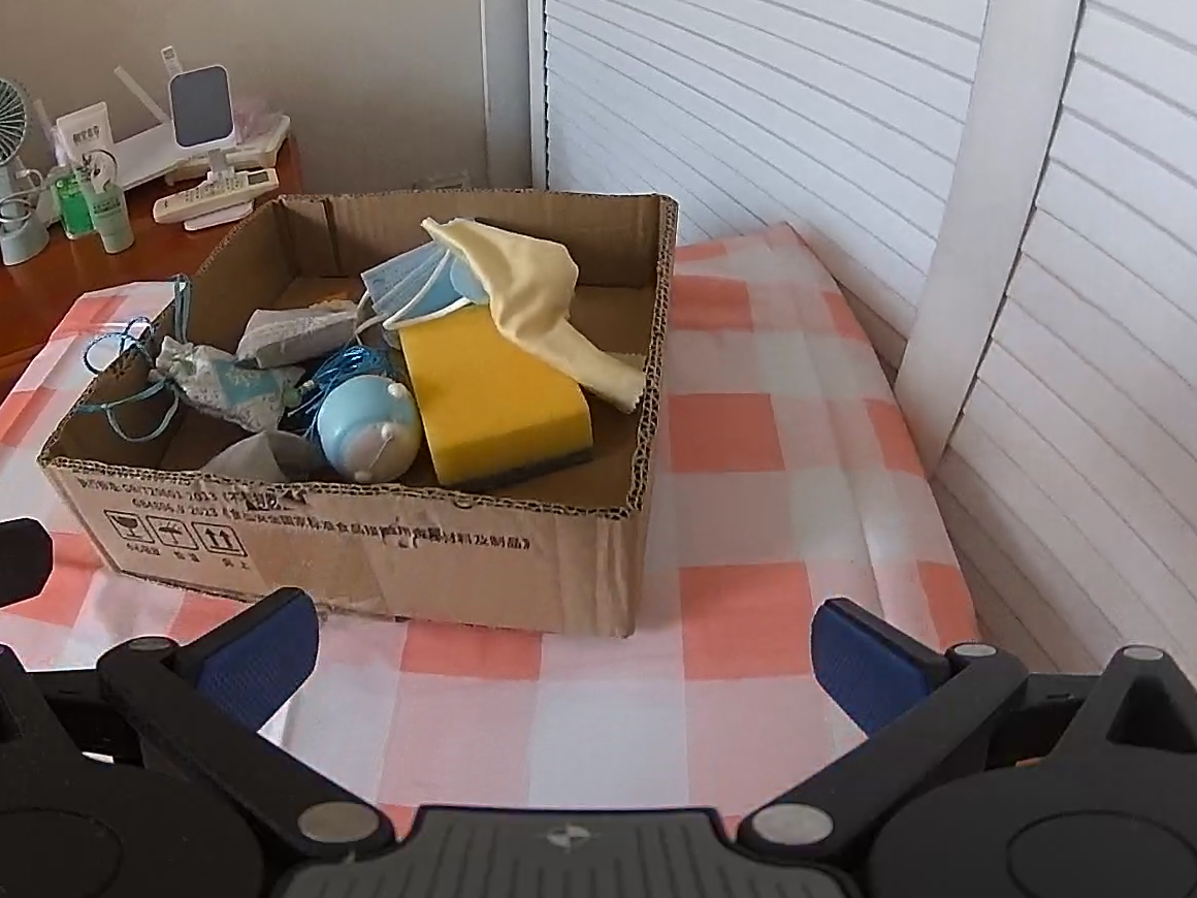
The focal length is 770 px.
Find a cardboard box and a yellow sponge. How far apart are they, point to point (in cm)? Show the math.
Cardboard box: pixel (550, 554), depth ≈ 25.9 cm
Yellow sponge: pixel (498, 415), depth ≈ 32.5 cm
Gap across the image ≈ 5.3 cm
Depth gap = 32.5 - 25.9 = 6.6 cm
Distance = sqrt(gap across the image^2 + depth gap^2) = sqrt(5.3^2 + 6.6^2) = 8.5 cm
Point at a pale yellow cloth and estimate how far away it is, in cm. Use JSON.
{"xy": [527, 275], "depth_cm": 34.3}
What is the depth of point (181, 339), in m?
0.361
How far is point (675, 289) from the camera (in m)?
0.478
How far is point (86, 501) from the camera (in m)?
0.281
